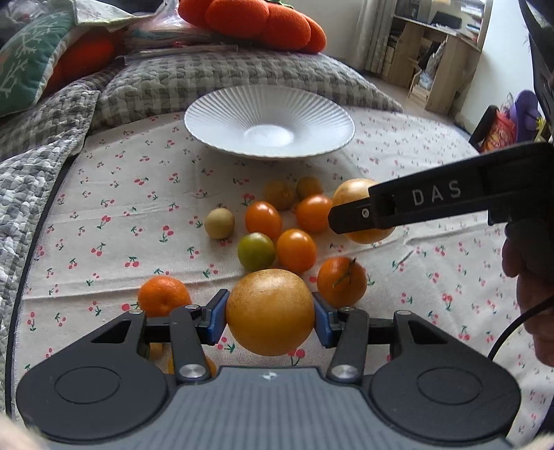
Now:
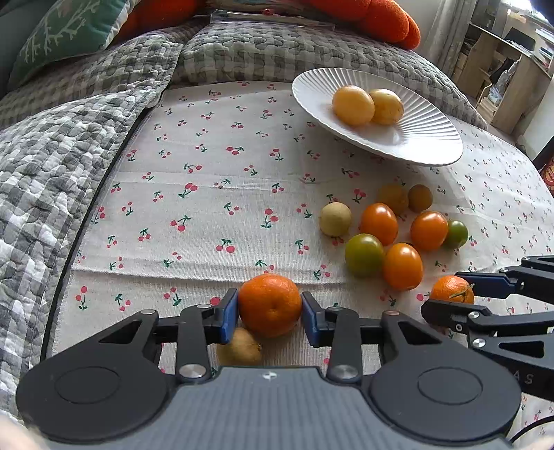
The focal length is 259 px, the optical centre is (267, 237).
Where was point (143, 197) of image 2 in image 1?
[71, 233]
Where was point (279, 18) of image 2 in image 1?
[187, 49]
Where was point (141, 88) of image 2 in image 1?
[66, 138]
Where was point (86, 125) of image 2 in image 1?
[22, 178]
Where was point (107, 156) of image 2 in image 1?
[40, 203]
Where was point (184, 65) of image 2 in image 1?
[101, 110]
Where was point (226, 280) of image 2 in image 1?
[132, 289]
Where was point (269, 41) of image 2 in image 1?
[172, 75]
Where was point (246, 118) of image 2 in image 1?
[152, 150]
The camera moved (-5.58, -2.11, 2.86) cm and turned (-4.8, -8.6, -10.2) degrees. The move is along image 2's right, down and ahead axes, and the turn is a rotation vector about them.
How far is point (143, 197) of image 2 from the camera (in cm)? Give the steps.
Same point in image 1: (71, 233)
Lens distortion: too large to triangulate
Depth by eye ~ 21.0 cm
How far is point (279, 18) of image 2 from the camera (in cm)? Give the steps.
Same point in image 1: (187, 49)
Lens distortion: too large to triangulate
Depth by eye ~ 37.2 cm
